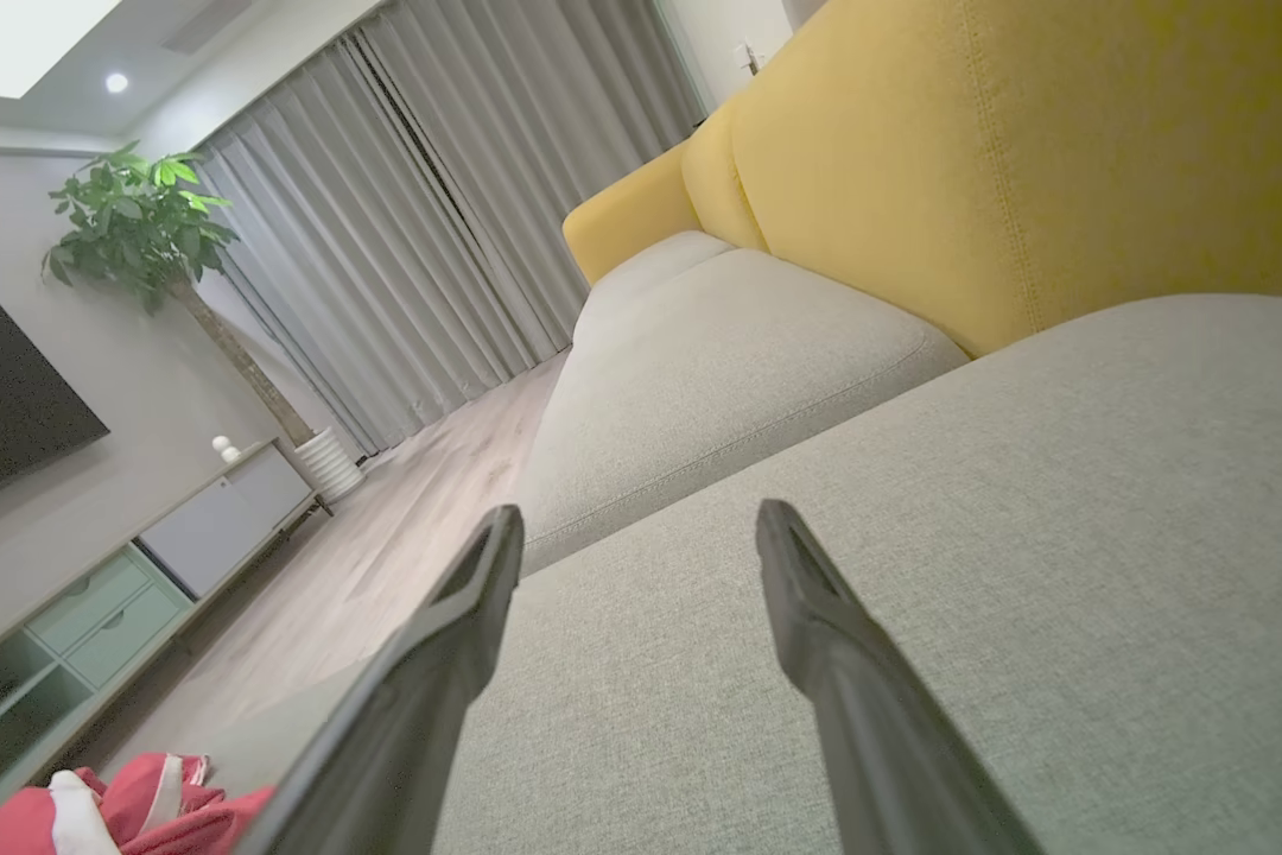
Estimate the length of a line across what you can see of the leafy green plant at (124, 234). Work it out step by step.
Physical size ≈ 75.0 cm
Endpoints: (54, 274), (203, 191)
Apparent size = √((203 − 54)² + (274 − 191)²) = 171 px
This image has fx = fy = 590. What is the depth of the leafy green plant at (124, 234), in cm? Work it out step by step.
Distance = focal length × physical size ÷ apparent size = 590 × 75.0 ÷ 171 = 258.8 cm
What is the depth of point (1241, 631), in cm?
18.2
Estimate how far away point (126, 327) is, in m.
2.745
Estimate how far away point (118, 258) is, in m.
2.589
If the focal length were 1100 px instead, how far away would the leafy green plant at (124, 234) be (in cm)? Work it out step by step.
Distance = focal length × physical size ÷ apparent size = 1100 × 75.0 ÷ 171 = 482.5 cm
